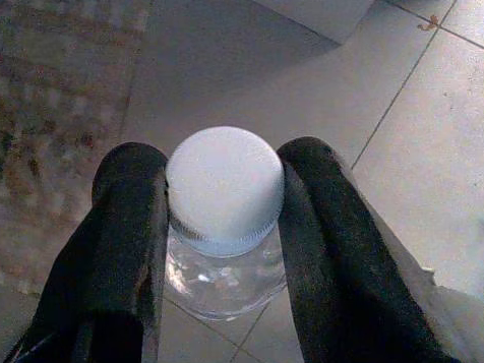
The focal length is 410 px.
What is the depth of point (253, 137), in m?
0.093
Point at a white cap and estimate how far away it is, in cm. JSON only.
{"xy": [225, 172], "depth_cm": 9.0}
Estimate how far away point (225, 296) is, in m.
0.117
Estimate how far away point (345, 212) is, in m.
0.068
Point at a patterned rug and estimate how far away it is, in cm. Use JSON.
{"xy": [35, 42], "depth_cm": 70.7}
